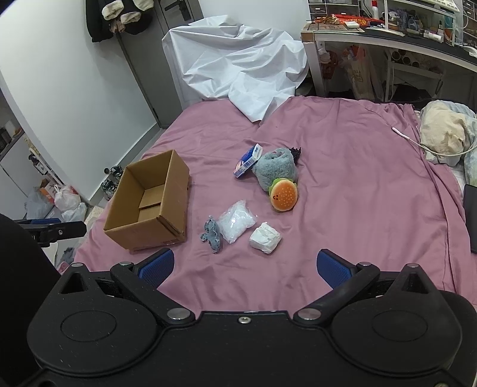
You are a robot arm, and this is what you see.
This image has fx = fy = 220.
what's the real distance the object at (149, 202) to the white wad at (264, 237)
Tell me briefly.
Approximately 337 mm.
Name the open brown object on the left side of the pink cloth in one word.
Box
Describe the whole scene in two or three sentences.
A pink cloth is spread out in a cluttered room, with an open cardboard box and a handful of small items on it, including a grey plush-looking thing, an orange and green round object and some crumpled white pieces. Black gripper parts with blue inner pads fill the bottom of the view. Behind the cloth are a crumpled silvery-white sheet and a workbench loaded with assorted items.
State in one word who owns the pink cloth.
Unknown
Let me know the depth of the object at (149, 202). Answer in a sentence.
I'd say 541 mm.
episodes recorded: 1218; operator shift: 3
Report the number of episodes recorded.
1218 episodes
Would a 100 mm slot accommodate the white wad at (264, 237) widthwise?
yes
